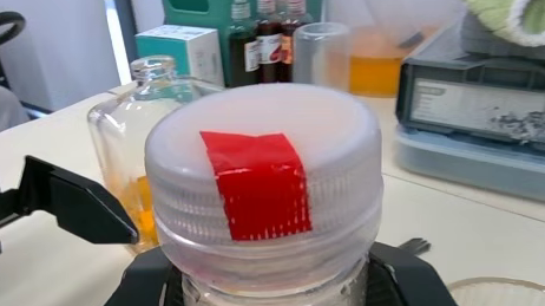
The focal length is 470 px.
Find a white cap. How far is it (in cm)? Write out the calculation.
Position in the image: (332, 131)
Edge pixels: (153, 194), (381, 181)
Apparent size = sqrt((381 - 153)^2 + (194 - 181)^2) = 228 px
Actual size ≈ 3.4 cm
Distance from the camera = focal length * actual size / apparent size = 470 * 3.4 / 228 = 7.0 cm
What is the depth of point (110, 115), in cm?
29.3
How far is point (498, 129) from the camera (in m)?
0.390
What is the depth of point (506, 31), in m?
0.321
